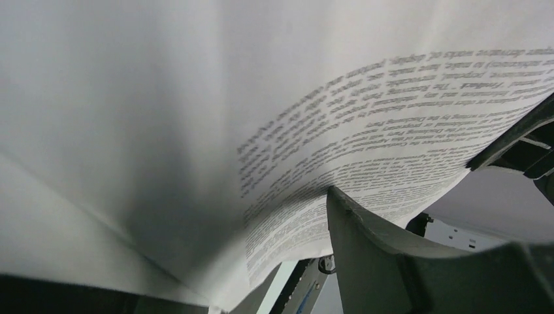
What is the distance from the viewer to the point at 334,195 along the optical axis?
0.129m

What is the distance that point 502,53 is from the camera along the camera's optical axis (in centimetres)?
10.8

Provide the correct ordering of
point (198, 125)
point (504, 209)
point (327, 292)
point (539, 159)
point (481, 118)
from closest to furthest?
point (198, 125)
point (481, 118)
point (539, 159)
point (327, 292)
point (504, 209)

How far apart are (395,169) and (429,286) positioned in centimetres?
10.5

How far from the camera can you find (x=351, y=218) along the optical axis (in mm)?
99

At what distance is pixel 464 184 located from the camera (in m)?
0.723

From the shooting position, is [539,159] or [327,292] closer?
[539,159]

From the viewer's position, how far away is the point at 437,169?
16.0 centimetres

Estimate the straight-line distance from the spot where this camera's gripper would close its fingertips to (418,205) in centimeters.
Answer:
11.2

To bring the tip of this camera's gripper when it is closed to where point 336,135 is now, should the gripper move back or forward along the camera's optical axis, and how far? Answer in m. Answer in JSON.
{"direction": "back", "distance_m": 0.039}

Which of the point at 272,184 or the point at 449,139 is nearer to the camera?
the point at 272,184

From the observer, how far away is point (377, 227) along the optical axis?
9.0 cm

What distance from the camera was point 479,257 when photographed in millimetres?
40

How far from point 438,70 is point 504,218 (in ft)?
2.676

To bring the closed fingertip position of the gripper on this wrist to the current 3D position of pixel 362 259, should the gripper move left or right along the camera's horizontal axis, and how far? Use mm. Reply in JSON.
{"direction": "right", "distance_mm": 27}

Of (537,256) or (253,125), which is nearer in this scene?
(537,256)

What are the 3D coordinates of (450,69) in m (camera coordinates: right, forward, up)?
(0.065, 0.105, 0.033)

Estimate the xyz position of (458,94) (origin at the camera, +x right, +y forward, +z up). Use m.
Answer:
(0.075, 0.117, 0.026)

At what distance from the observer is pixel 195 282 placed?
0.310 feet

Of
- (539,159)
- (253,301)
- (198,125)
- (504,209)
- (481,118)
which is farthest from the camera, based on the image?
(504,209)

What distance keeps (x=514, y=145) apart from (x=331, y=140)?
0.162m

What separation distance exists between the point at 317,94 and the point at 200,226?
60 mm

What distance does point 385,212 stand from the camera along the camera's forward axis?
0.188m

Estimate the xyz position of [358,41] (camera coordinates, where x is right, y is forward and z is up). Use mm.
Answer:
(24, 83, 34)

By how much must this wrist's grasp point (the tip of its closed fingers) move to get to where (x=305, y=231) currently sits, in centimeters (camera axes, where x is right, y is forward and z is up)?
(1.8, 2.2, -2.6)

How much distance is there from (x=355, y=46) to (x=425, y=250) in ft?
0.194

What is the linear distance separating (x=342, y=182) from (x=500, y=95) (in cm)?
8.1
